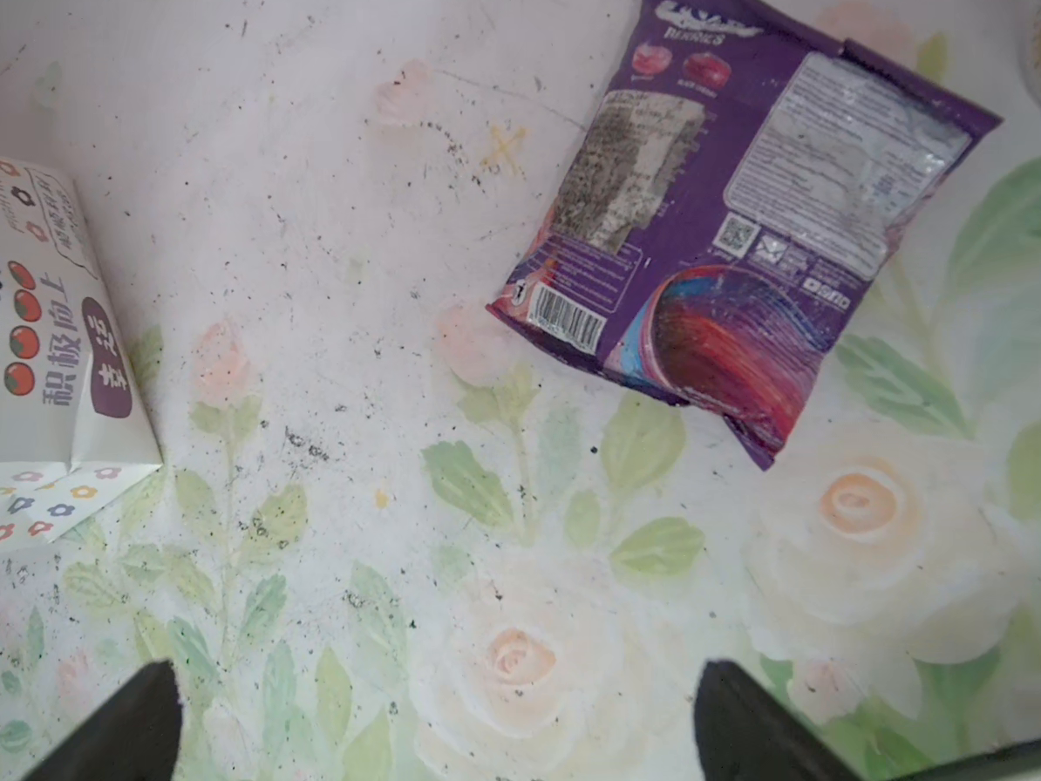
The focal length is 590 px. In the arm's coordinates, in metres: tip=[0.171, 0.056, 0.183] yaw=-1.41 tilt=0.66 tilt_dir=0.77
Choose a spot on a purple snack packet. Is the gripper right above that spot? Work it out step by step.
Purple snack packet: pixel (764, 157)
Going straight down, the gripper lands at: (593, 505)
Offset right in the picture ~ 0.067 m
Offset up in the picture ~ 0.123 m
Picture right, in the arm's axes = (cos(yaw), sin(yaw)) = (cos(-1.41), sin(-1.41)) = (0.160, -0.987)
Picture up, in the arm's axes = (-sin(yaw), cos(yaw)) = (0.987, 0.160)
Move = offset right * picture right + offset up * picture up = 0.067 * (0.160, -0.987) + 0.123 * (0.987, 0.160) = (0.132, -0.046) m
Target = tip + move = (0.171, 0.056) + (0.132, -0.046) = (0.303, 0.010) m
Distance to move = sqrt(0.132**2 + (-0.046)**2) = 0.140 m
Lined up (within 0.02 m)? 0.140 >= 0.02, so no
